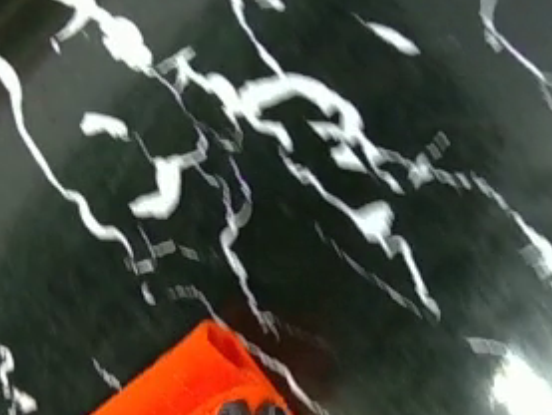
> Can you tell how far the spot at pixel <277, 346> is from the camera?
18.2 cm.
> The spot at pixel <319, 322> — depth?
18.0 cm.
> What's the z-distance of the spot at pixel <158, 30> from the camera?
18.6 cm.
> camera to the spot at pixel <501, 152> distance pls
17.2 cm.
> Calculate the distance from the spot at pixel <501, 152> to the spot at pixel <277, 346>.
6.6 cm.
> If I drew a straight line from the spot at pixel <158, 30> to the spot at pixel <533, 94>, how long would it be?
8.4 cm.
